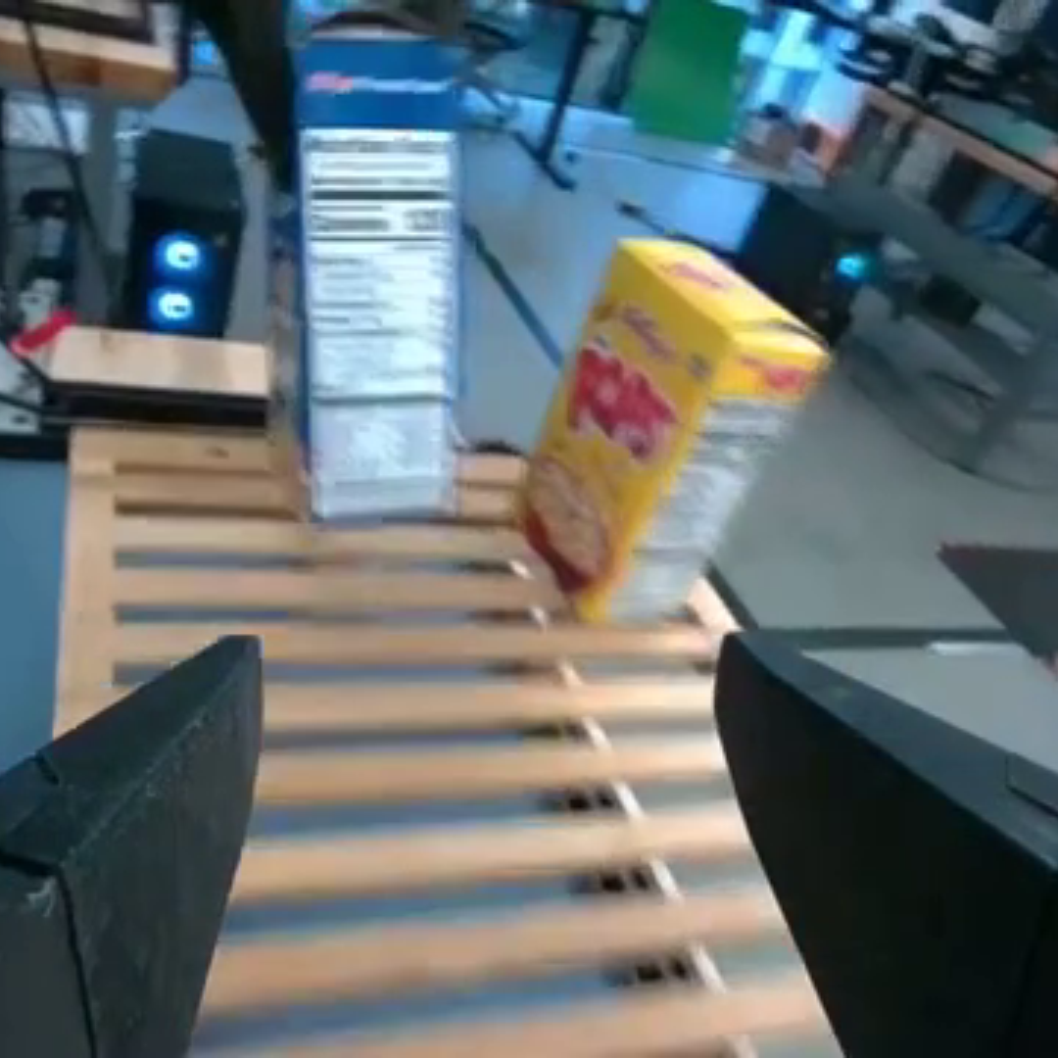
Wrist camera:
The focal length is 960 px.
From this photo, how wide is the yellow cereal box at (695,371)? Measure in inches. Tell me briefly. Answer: Approximately 3.1 inches.
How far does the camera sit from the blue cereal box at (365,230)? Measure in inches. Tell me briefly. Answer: About 10.2 inches.
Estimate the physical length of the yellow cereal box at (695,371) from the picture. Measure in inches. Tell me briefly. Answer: That's around 4.9 inches.
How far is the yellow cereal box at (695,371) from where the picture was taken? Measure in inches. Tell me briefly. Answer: Maybe 11.9 inches.
